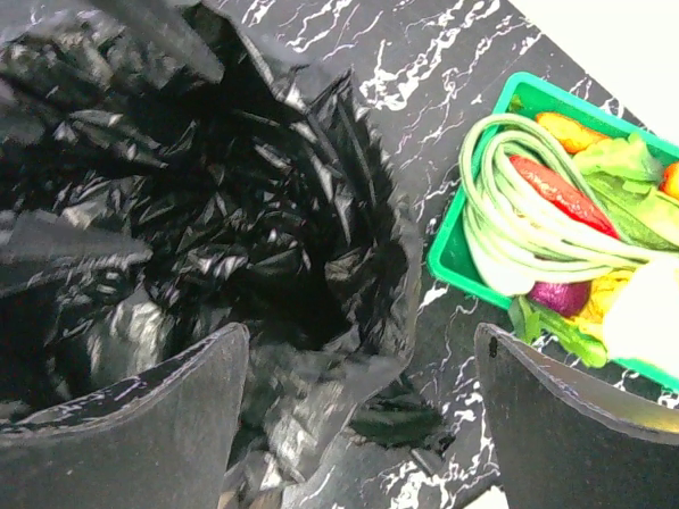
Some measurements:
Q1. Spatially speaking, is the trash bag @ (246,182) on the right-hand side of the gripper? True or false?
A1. False.

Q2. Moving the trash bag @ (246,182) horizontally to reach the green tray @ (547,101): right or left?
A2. Right.

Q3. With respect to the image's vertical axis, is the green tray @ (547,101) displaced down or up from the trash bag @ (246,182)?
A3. Up.

